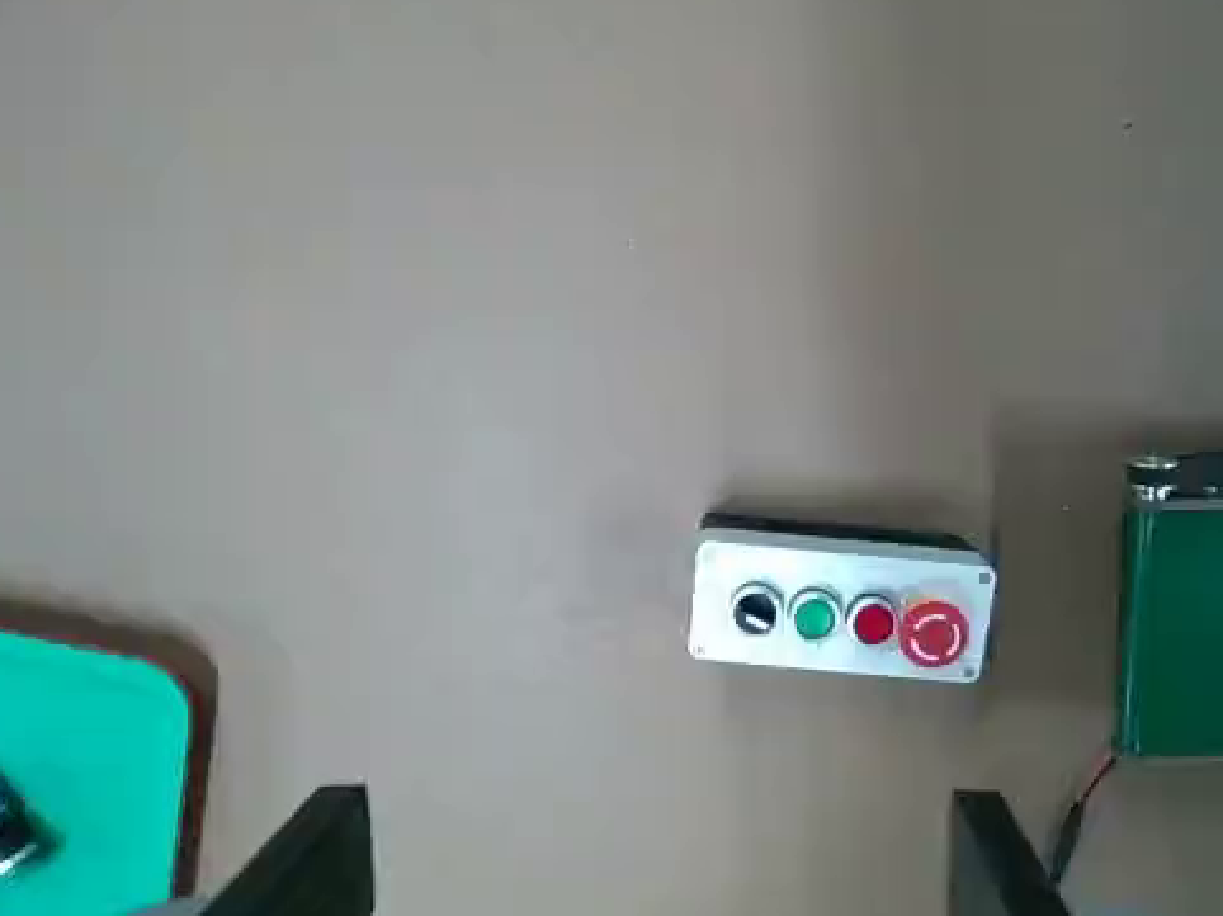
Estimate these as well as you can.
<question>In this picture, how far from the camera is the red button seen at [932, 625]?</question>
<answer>21.5 inches</answer>
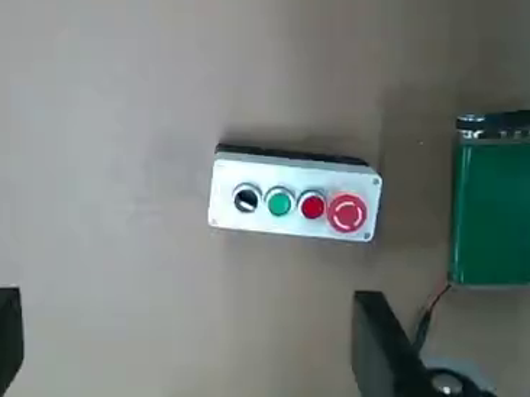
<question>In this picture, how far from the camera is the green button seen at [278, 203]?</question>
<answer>21.9 inches</answer>
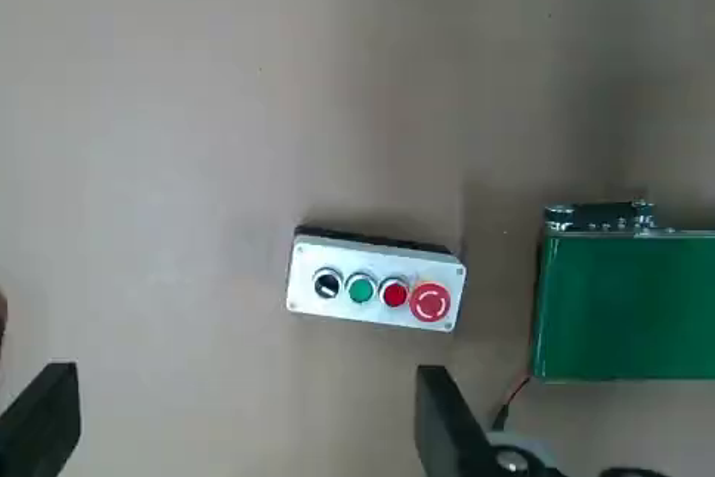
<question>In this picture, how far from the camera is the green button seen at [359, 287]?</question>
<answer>21.8 inches</answer>
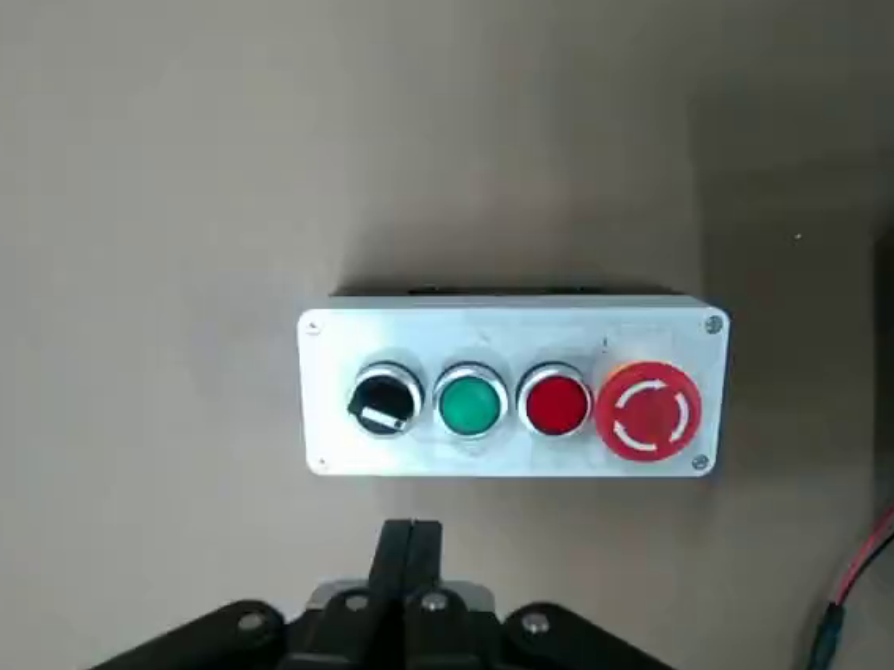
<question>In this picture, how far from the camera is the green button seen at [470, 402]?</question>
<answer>9.3 inches</answer>
